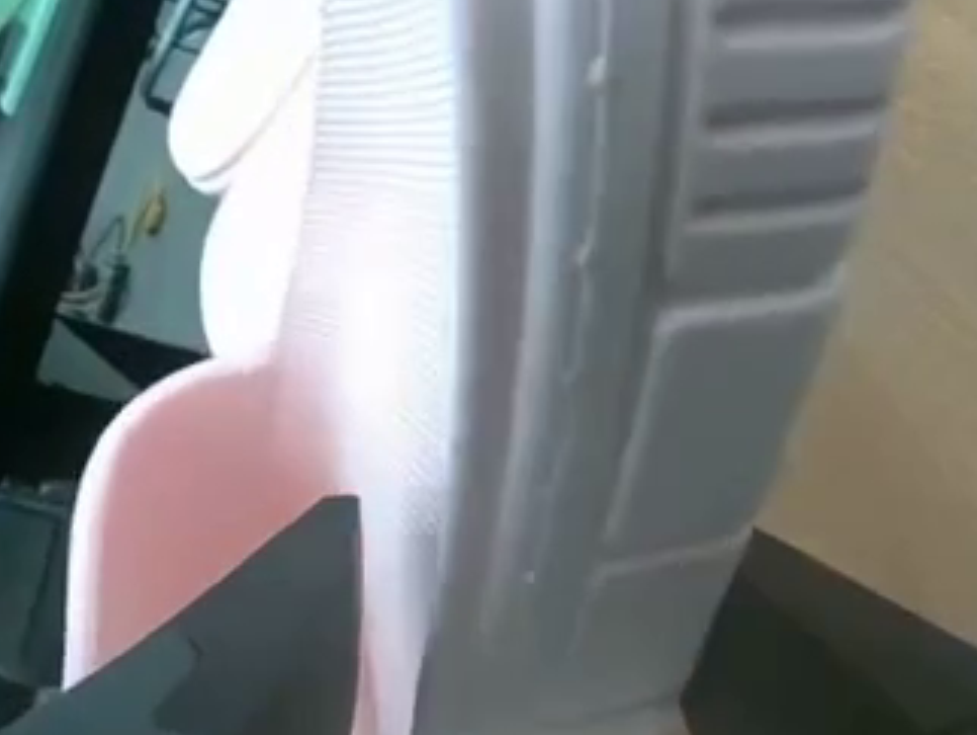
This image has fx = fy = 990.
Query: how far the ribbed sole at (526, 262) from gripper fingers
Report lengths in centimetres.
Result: 4.7
